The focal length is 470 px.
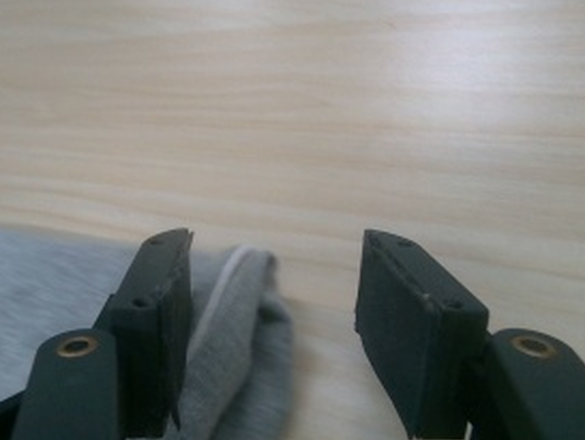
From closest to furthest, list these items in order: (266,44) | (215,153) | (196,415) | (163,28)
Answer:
(196,415) → (215,153) → (266,44) → (163,28)

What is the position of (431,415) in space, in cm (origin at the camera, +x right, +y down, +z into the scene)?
(2.2, 3.1, 7.6)

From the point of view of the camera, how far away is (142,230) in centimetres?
16.9

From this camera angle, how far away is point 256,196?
0.166 metres

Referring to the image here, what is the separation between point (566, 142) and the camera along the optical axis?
15.1 centimetres

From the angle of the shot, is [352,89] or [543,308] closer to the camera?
[543,308]

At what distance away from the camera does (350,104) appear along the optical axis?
18.2cm

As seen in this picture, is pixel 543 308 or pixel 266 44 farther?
pixel 266 44

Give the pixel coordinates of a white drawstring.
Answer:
(226,277)

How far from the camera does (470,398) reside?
0.073 meters

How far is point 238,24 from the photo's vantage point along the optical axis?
9.16 inches

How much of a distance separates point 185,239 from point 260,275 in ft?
0.077

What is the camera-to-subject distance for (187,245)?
96 mm

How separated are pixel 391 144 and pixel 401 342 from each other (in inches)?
3.80

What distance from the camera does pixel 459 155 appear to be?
15.6 centimetres

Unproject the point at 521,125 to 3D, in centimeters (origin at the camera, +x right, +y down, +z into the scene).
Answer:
(7.2, -3.0, 15.8)
